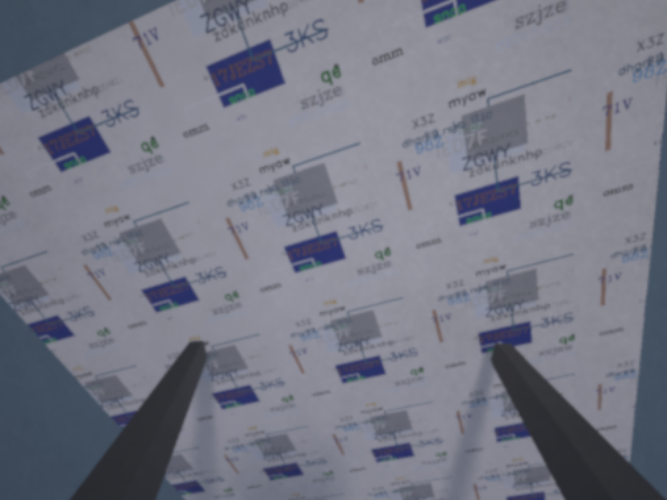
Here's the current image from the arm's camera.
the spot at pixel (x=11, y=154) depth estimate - 10.0 cm
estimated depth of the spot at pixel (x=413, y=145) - 10.1 cm
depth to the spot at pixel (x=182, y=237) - 11.2 cm
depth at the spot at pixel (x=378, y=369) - 13.8 cm
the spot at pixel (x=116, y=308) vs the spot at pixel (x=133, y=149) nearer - the spot at pixel (x=133, y=149)
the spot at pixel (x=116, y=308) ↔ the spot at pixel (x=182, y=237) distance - 4.1 cm
